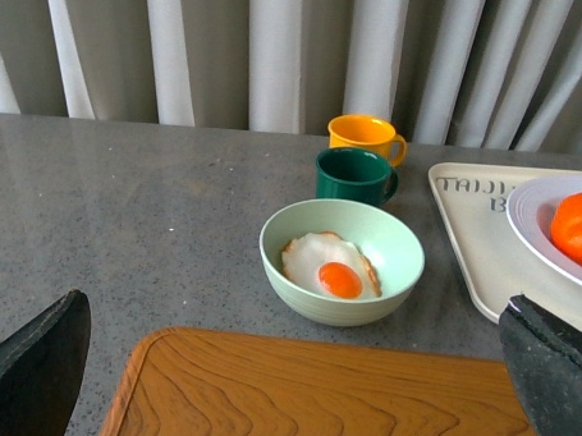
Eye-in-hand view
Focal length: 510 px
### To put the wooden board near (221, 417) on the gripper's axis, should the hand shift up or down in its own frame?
down

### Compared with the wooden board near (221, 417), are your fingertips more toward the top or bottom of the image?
top

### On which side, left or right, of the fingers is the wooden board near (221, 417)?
left

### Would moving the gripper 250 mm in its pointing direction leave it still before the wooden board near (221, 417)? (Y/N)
N

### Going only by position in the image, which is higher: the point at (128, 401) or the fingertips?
the fingertips

